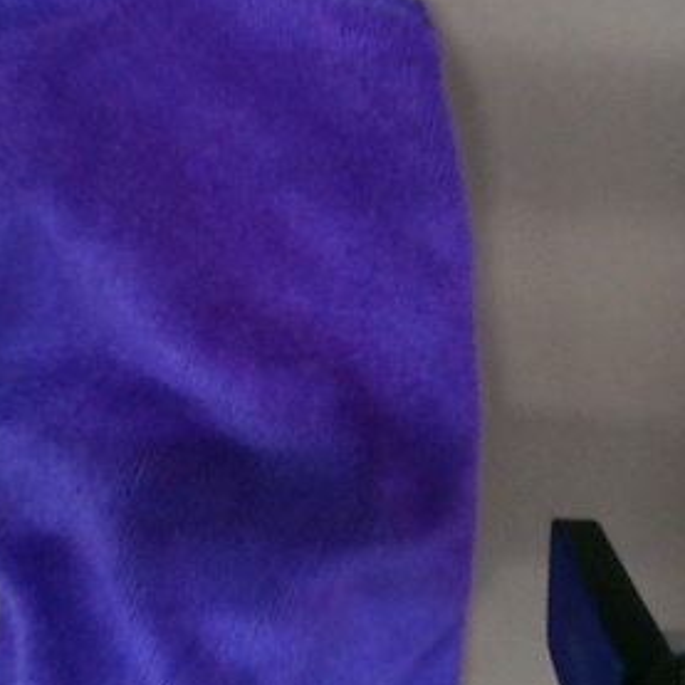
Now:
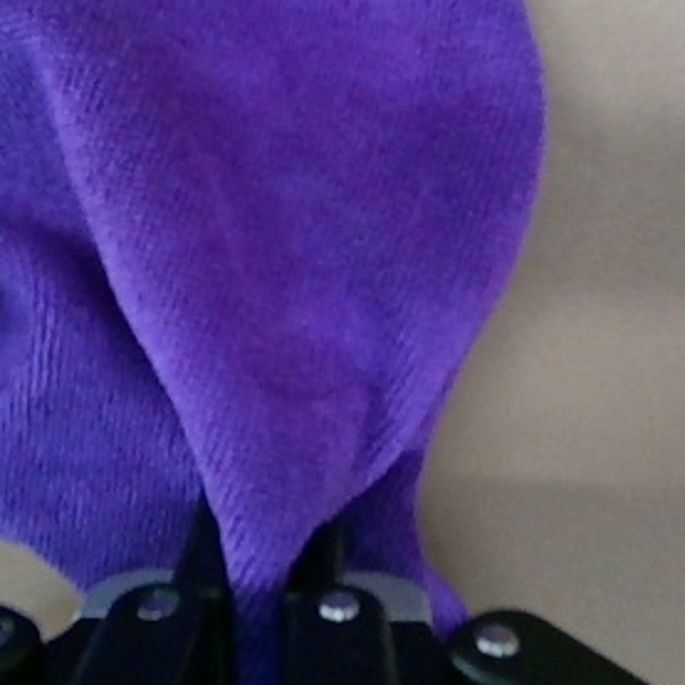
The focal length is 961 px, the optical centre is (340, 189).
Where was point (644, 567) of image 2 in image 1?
[556, 486]
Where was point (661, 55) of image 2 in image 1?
[563, 81]
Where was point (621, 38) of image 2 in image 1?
[531, 67]
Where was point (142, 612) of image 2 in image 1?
on the gripper
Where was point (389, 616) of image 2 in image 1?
on the gripper
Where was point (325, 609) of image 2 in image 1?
on the gripper
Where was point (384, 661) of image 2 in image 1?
on the gripper
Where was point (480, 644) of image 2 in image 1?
on the gripper
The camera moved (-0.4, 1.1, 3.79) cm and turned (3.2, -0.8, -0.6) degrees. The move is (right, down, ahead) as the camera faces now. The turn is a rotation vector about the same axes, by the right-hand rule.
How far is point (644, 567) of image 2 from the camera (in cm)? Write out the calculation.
Same point in image 1: (556, 486)
Lens distortion: small
Corrected for the turn = (556, 486) rotated by (-3.2, 0.8, 0.6) degrees = (571, 549)
Parallax in x = 571 − 644 = -73 px
Pixels from centre = 571 − 340 = 231 px
Depth = (focal length × move right − pixels from centre × move ahead) / parallax = (961 × (-0.4) − 231 × 3.79) / (-73) = (-384.4 − 875.49) / (-73) = -1259.89 / (-73) = 17.3 cm
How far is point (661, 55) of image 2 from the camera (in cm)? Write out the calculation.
Same point in image 1: (563, 81)
Lens distortion: small
Corrected for the turn = (563, 81) rotated by (-3.2, 0.8, 0.6) degrees = (577, 137)
Parallax in x = 577 − 661 = -84 px
Pixels from centre = 577 − 340 = 237 px
Depth = (focal length × move right − pixels from centre × move ahead) / parallax = (961 × (-0.4) − 237 × 3.79) / (-84) = (-384.4 − 898.23) / (-84) = -1282.63 / (-84) = 15.3 cm
